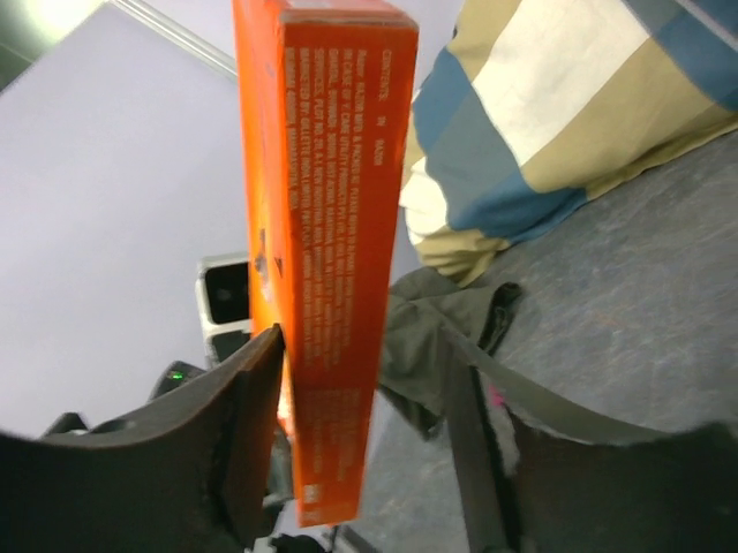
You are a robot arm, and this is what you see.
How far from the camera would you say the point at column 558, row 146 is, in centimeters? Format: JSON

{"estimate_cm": 52.6}

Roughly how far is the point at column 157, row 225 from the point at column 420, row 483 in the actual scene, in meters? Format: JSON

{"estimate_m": 0.661}

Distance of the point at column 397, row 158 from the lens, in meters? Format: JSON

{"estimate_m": 0.083}

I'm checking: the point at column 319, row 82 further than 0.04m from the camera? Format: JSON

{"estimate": true}

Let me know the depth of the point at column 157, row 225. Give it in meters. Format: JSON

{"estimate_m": 0.864}

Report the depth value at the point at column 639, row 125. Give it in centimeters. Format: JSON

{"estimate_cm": 45.1}

